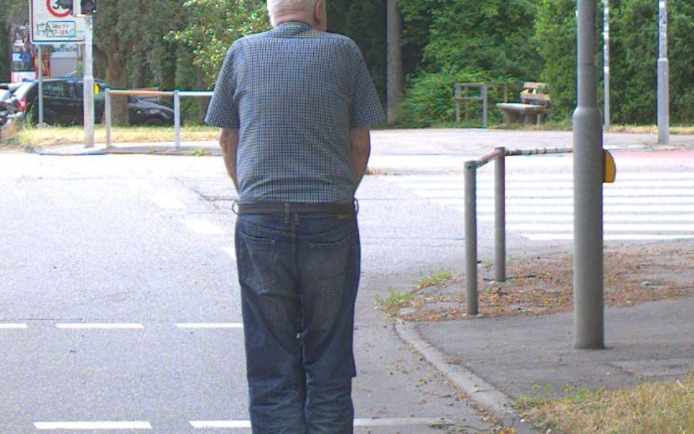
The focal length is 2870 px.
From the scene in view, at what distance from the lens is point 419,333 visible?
687 inches

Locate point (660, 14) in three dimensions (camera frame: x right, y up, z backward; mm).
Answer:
(5257, 3370, -48198)

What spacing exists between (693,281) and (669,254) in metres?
2.80

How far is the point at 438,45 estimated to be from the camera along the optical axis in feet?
223

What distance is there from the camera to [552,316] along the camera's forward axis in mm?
18050

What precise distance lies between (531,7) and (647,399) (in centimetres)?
5074

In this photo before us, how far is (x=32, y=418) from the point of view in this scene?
43.5 feet

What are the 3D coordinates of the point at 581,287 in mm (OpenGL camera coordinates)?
(1647, -493, -20257)

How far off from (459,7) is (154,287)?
4478 centimetres

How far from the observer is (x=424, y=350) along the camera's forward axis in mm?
16443

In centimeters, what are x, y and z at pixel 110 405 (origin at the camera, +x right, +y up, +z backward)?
(-113, -89, -1369)

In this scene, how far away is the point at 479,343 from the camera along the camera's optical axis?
54.7ft

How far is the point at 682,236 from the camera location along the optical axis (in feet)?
85.4

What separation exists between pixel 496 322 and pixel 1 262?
576cm

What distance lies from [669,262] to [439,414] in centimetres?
924

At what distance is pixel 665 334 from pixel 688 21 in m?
26.3

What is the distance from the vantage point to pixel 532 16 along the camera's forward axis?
6475 centimetres

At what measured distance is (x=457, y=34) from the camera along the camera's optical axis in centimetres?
6426
